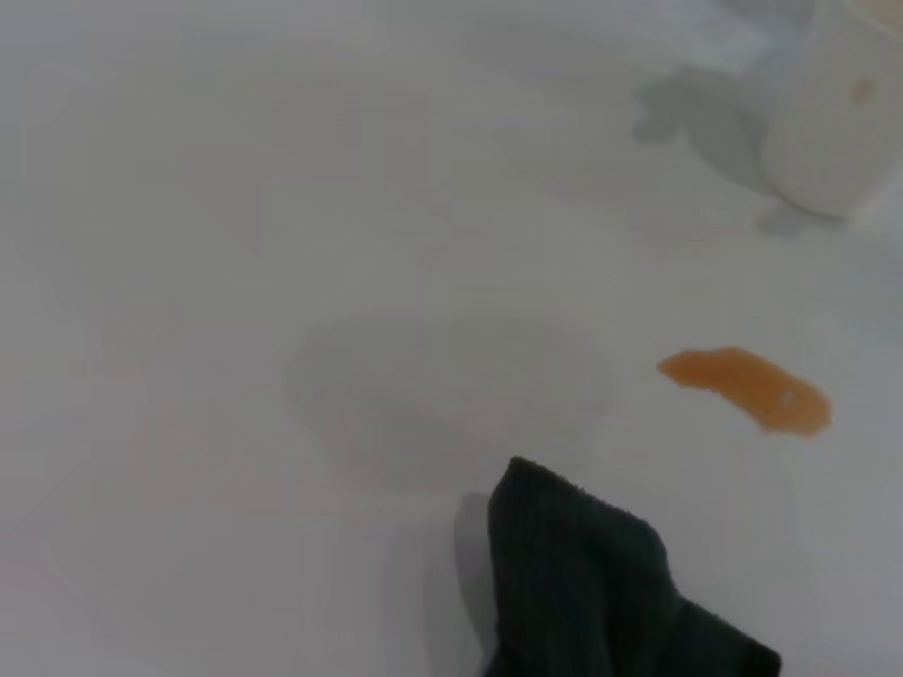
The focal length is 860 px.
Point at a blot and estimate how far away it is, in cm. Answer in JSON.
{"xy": [747, 388], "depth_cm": 29.1}
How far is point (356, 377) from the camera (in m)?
0.263
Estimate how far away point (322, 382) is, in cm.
25.9
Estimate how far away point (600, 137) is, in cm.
36.7
